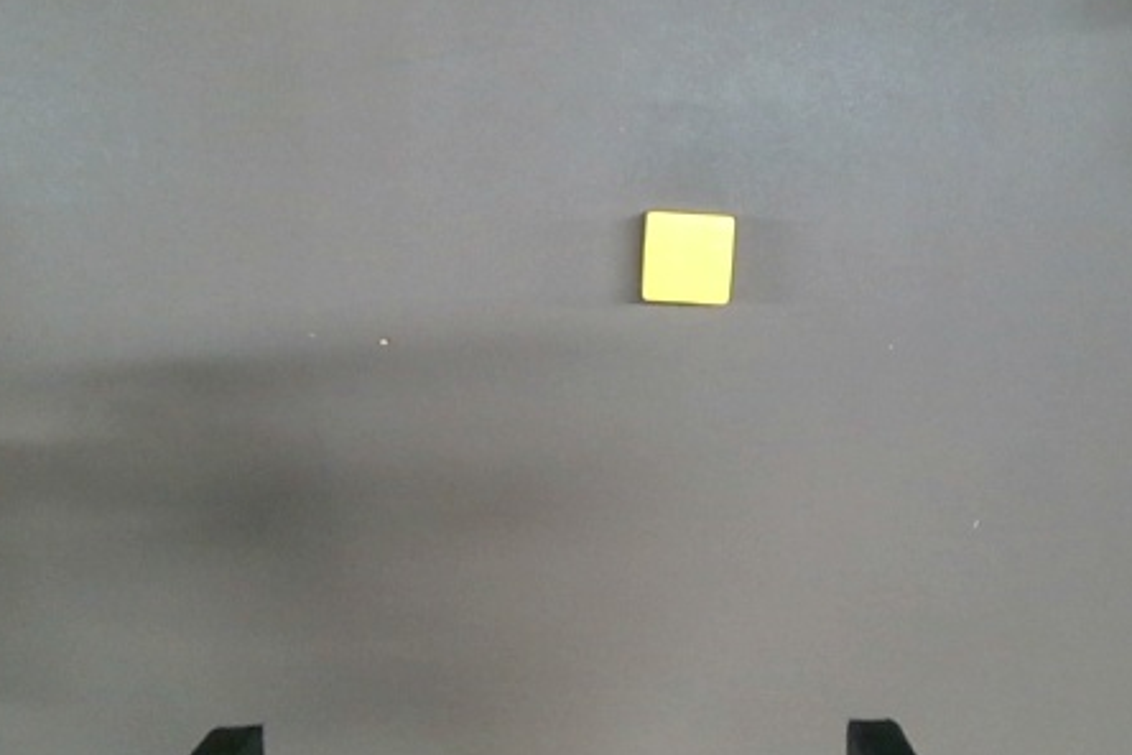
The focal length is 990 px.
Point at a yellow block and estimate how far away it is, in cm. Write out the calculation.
Pixel: (687, 263)
Edge pixels: (688, 212), (688, 302)
Apparent size = 302 - 212 = 90 px
Actual size: about 5.0 cm
Distance from the camera = focal length * actual size / apparent size = 990 * 5.0 / 90 = 55.0 cm
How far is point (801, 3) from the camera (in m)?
0.566
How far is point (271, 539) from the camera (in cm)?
63.9
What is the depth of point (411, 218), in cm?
59.6
